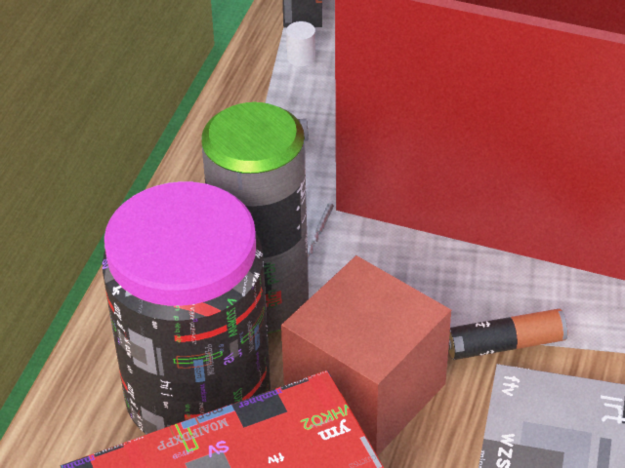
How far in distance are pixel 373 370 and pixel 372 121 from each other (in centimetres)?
16.8

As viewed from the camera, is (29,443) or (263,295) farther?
(29,443)

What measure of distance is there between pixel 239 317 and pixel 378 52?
17.9 centimetres

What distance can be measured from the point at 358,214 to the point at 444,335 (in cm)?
14.6

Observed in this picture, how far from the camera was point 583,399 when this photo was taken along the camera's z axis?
0.81 m

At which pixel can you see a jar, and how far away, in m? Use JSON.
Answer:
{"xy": [186, 302], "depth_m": 0.714}

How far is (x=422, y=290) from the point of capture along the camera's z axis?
0.88m

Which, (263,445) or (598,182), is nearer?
(263,445)

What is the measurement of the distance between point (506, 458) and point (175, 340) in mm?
185

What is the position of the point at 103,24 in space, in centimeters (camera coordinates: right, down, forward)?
(-23.6, -23.6, 169.8)

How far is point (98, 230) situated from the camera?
182.1 cm

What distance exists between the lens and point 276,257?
0.81 metres

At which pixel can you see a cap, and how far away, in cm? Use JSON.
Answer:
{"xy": [301, 44], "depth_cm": 100.2}

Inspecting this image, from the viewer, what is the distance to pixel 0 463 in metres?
0.80

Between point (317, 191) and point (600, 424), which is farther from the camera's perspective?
point (317, 191)

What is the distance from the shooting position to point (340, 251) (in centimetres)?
89.7

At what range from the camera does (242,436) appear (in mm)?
710

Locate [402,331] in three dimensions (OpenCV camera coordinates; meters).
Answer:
(0.046, 0.050, 0.773)

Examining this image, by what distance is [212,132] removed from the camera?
0.77 meters
